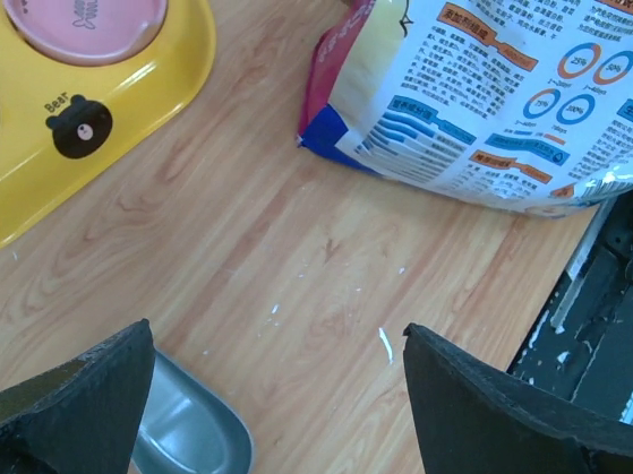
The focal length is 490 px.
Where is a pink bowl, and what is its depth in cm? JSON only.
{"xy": [88, 33], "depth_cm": 41.3}
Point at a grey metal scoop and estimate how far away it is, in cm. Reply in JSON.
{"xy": [191, 457], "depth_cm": 39.1}
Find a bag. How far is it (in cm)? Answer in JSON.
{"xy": [519, 104], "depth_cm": 32.7}
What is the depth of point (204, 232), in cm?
43.1
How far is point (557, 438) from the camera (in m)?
0.069
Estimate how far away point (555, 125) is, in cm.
33.7
